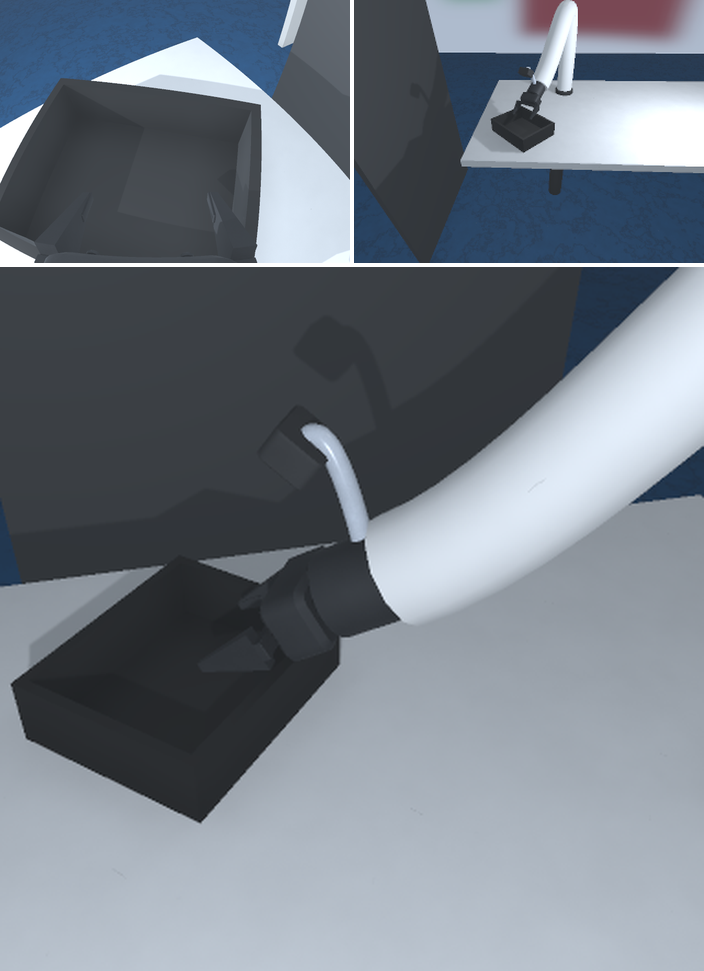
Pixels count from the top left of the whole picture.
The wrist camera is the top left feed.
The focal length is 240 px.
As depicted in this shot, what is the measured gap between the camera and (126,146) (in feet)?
0.697

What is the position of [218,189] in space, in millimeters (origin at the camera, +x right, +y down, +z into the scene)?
(36, 47, 189)

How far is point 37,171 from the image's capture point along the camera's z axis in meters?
0.174

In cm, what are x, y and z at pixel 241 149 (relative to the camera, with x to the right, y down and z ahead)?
(5.5, 1.5, 19.2)

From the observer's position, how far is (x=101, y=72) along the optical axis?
4.648ft

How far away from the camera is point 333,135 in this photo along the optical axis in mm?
536

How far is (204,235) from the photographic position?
167mm

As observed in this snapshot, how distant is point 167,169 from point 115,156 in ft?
0.157

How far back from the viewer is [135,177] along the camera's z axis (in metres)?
0.195

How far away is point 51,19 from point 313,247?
2.510 metres

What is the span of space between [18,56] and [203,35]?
1.514m

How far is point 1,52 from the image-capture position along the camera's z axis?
65.22 inches

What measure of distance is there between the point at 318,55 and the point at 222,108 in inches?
17.96

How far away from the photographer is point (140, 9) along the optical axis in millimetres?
1915

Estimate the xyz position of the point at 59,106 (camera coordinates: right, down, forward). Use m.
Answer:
(-0.103, -0.022, 0.193)

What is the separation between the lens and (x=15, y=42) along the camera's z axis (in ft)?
5.695

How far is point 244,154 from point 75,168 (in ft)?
0.478
